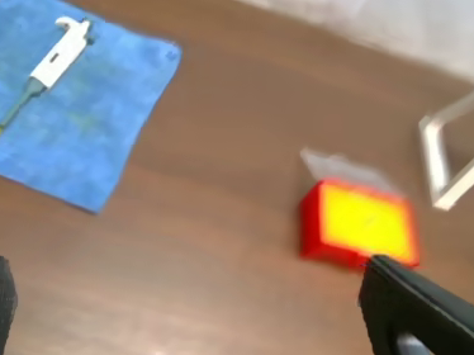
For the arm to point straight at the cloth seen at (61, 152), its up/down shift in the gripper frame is 176 mm down.
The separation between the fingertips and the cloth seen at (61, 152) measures 434 mm.
